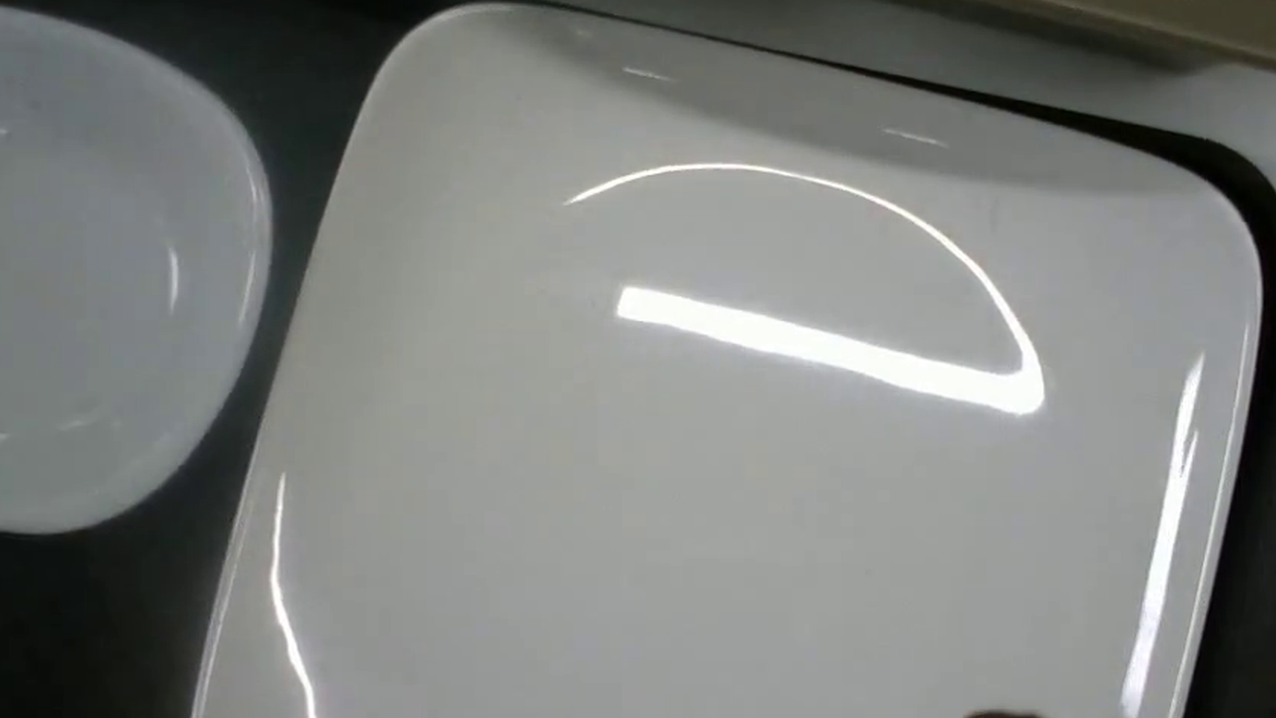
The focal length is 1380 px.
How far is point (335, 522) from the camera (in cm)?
35.5
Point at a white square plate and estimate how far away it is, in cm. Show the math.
Pixel: (747, 441)
Edges: (264, 427), (1195, 646)
Size in the image = √((1195 - 264)² + (646 - 427)²) = 956 px
Actual size ≈ 24.2 cm
Depth = focal length · actual size / size in the image = 1380 · 24.2 / 956 = 34.9 cm
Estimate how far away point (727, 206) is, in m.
0.36
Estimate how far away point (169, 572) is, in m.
0.36
